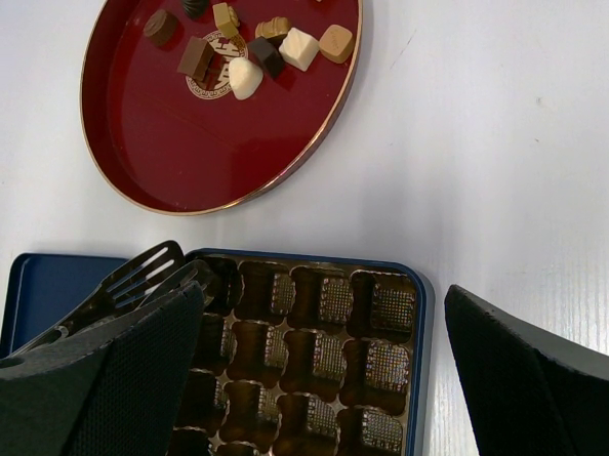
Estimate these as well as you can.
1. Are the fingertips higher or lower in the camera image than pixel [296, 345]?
Higher.
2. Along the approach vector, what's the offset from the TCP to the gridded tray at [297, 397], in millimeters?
19 millimeters.
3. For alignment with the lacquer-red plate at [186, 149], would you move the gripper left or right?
Left.
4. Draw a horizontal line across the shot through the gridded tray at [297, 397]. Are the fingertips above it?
Yep.
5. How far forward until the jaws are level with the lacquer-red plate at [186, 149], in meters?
0.233 meters.
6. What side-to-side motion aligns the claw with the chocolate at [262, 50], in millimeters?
Left by 54 millimeters.
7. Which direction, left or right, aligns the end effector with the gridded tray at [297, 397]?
Left.
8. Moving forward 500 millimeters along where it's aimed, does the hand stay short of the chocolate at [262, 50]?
Nope.
